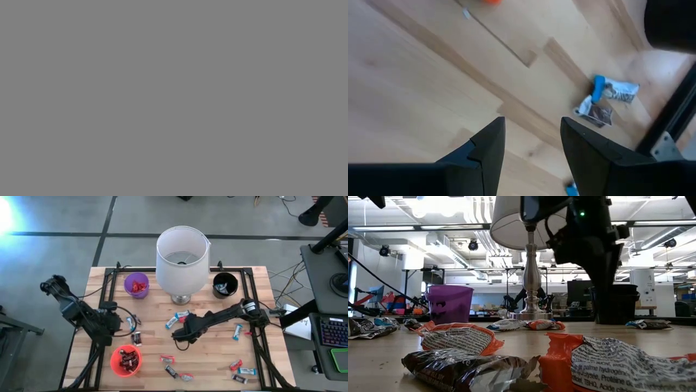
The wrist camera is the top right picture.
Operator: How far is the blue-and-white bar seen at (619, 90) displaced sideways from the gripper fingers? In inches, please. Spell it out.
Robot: five inches to the right
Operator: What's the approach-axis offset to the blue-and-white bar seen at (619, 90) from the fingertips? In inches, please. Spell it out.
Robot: five inches
